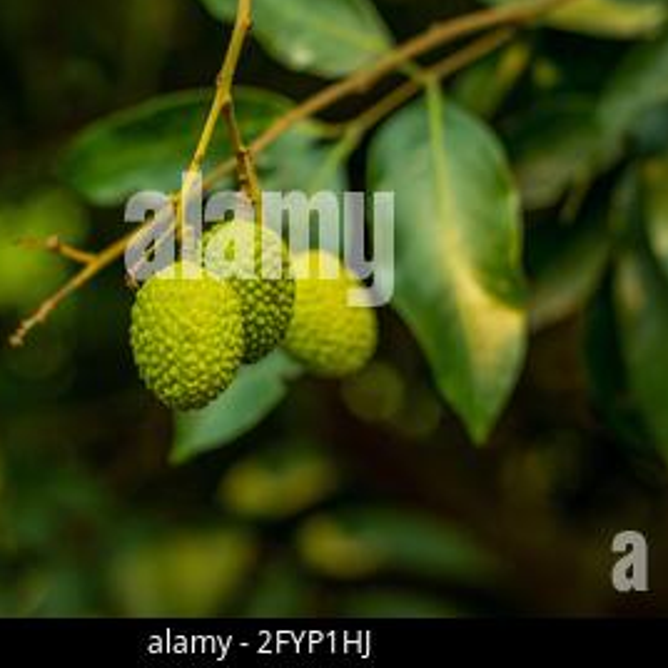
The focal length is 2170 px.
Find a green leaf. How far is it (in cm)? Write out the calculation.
Location: (457, 252)
Opposite edges: (427, 98), (487, 434)
Apparent size = sqrt((487 - 427)**2 + (434 - 98)**2) = 341 px
Real size ~ 7.9 cm
Depth = focal length * real size / apparent size = 2170 * 7.9 / 341 = 50.3 cm
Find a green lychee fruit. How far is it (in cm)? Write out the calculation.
Location: (188, 335)
Opposite edges: (183, 262), (190, 410)
Apparent size = sqrt((190 - 183)**2 + (410 - 262)**2) = 148 px
Real size ~ 2.9 cm
Depth = focal length * real size / apparent size = 2170 * 2.9 / 148 = 42.5 cm
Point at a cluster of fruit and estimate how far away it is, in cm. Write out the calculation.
Location: (245, 315)
Opposite edges: (130, 335), (365, 295)
Apparent size = sqrt((365 - 130)**2 + (335 - 295)**2) = 238 px
Real size ~ 4.8 cm
Depth = focal length * real size / apparent size = 2170 * 4.8 / 238 = 43.8 cm
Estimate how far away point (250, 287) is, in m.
0.44
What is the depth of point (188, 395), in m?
0.42
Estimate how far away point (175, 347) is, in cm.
41.9
